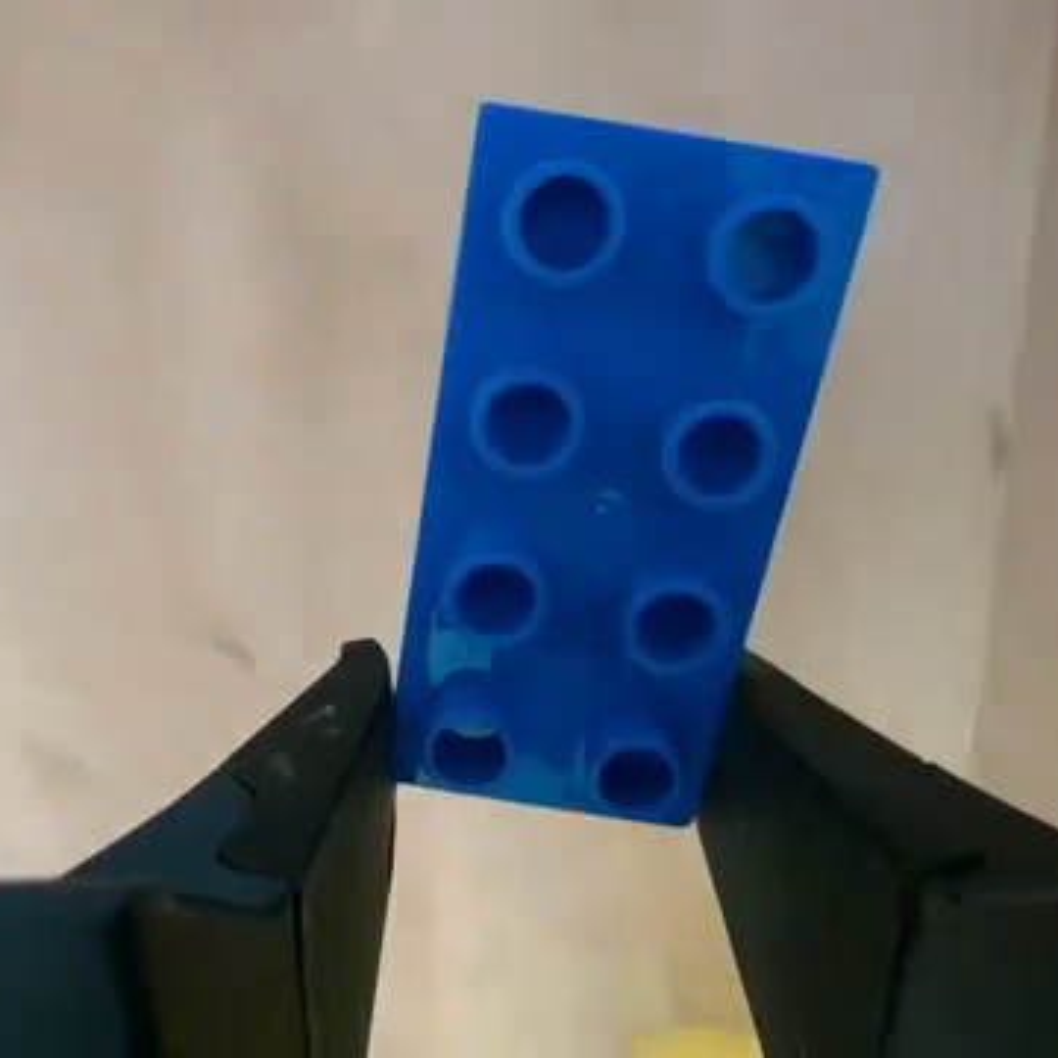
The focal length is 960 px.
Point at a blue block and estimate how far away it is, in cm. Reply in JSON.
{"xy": [656, 254], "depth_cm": 7.7}
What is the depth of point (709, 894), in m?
0.170
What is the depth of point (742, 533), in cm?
8.4
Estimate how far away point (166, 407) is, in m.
0.175
